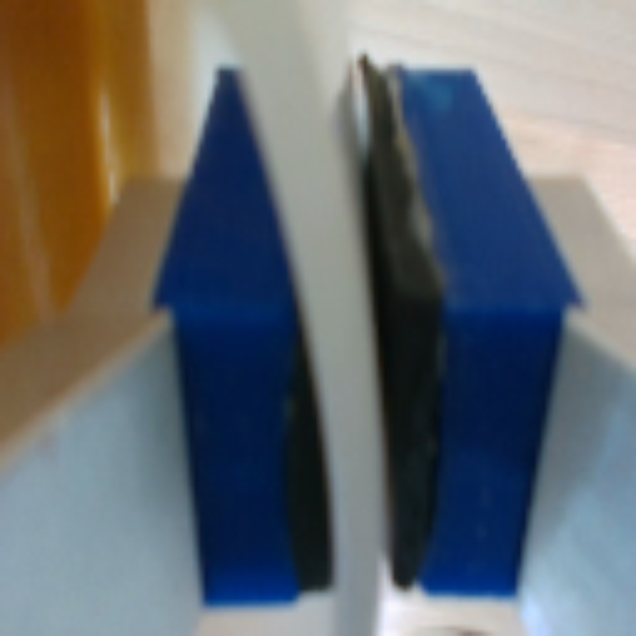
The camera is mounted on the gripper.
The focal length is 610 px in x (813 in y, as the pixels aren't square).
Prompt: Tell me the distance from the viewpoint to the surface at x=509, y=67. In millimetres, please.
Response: 302

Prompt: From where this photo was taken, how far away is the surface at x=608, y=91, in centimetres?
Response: 30.9

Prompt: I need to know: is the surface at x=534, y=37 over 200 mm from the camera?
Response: Yes

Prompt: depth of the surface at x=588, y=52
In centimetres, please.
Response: 30.1

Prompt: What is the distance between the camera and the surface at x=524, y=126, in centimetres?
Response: 31.3

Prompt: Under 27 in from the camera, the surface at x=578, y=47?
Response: Yes

